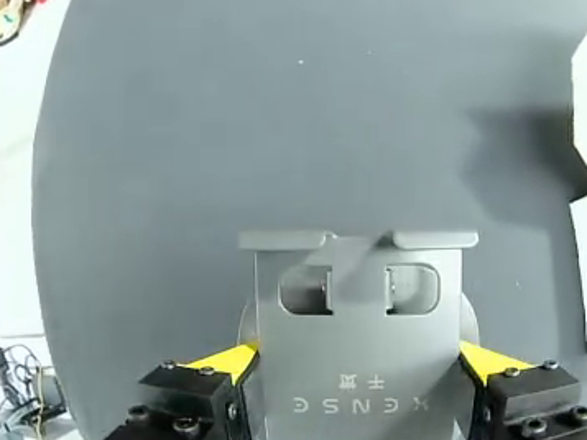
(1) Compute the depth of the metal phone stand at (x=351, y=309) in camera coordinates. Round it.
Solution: 9cm
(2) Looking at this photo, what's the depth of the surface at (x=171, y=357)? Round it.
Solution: 26cm
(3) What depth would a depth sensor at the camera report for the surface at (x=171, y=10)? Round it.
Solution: 30cm
